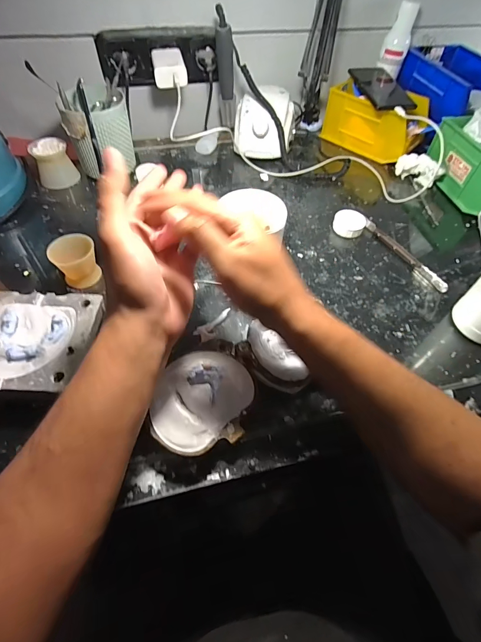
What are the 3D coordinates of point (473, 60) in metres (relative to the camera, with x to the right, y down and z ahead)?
(0.470, -0.526, 0.671)

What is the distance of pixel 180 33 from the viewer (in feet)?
1.845

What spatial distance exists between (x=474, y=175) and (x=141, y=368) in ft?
1.923

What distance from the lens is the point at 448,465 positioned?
0.248 metres

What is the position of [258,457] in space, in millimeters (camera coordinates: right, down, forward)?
(17, 128, 315)

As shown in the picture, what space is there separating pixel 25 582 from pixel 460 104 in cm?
83.5

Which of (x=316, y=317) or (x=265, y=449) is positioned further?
(x=265, y=449)

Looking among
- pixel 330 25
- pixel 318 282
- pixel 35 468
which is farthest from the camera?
pixel 330 25

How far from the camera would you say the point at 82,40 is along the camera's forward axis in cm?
57.7

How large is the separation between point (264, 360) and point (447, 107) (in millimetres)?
616

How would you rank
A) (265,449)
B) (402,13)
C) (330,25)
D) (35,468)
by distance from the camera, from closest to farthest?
1. (35,468)
2. (265,449)
3. (330,25)
4. (402,13)

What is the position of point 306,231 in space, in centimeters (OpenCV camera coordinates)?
(10.2, -13.7, 51.0)

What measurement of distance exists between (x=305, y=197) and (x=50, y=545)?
546 millimetres

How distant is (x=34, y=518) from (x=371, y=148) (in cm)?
71.1

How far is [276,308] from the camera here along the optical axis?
0.244 metres

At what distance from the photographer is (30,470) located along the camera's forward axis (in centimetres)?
21.6

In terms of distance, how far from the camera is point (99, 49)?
21.81 inches

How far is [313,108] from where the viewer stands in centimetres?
65.4

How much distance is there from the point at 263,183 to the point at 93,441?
0.508 metres

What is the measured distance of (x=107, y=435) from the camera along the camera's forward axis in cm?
22.8

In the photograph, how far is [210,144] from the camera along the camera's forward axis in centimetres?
61.2

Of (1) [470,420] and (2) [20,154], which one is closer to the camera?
(1) [470,420]
